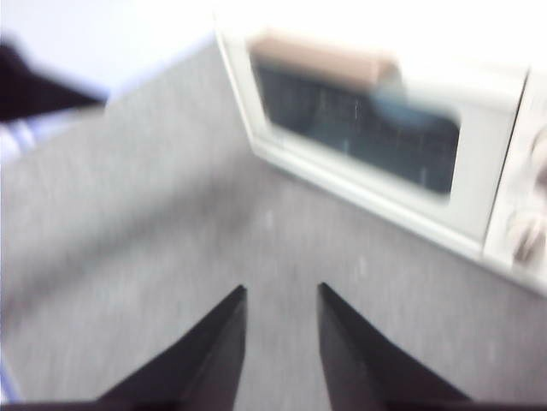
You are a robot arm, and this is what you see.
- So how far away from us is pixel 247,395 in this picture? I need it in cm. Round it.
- 32 centimetres
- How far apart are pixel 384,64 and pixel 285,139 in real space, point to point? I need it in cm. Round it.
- 19 centimetres
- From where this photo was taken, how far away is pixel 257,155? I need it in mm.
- 541 millimetres
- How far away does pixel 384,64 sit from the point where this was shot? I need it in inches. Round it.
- 10 inches
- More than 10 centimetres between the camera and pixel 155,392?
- no
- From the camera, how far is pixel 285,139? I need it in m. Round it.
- 0.44 metres
